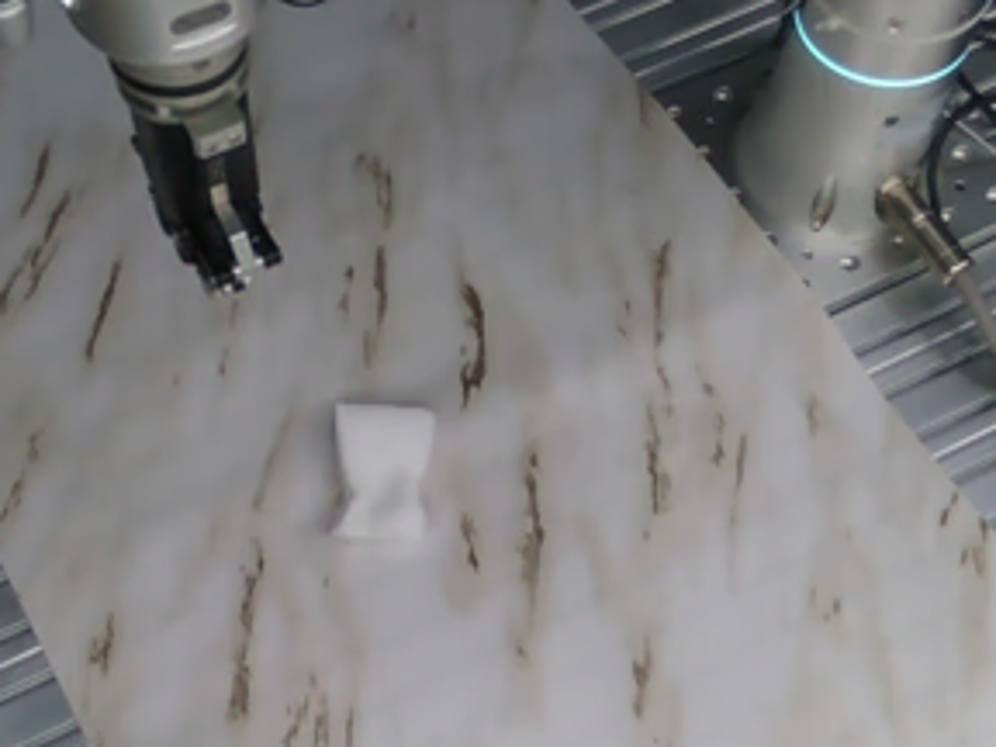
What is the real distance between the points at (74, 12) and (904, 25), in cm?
55.3
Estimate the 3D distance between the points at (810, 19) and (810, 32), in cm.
1.0
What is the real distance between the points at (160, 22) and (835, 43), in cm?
52.5
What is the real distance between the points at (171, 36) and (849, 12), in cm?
50.4
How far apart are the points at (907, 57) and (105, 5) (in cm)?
57.2
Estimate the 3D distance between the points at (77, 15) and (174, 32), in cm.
5.0
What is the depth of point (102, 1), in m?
0.714
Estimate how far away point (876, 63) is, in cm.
106.6
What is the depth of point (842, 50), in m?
1.070
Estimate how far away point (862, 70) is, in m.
1.075
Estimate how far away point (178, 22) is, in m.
0.723
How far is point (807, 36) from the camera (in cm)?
109.1
